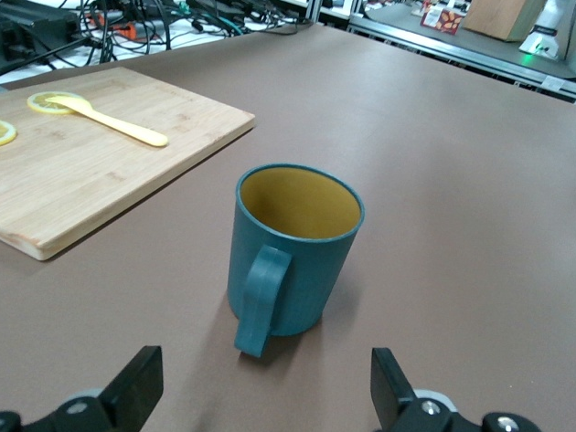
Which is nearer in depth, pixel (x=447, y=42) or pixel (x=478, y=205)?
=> Pixel (x=478, y=205)
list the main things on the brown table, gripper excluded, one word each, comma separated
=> mug, board, spoon, lemon
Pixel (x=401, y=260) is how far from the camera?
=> 34.1 cm
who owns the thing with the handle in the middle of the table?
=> Can't tell who owns it from a photo.
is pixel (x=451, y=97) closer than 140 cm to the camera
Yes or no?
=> Yes
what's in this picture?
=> A teal mug with a yellow inside sits on a brown table in front of two black gripper fingers, with a wooden board holding a spoon and lemon slices to the left and cables in the background.
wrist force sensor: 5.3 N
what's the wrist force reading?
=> The wrist force sensor reads 5.3 N.
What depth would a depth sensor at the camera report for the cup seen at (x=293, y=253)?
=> 19.4 cm
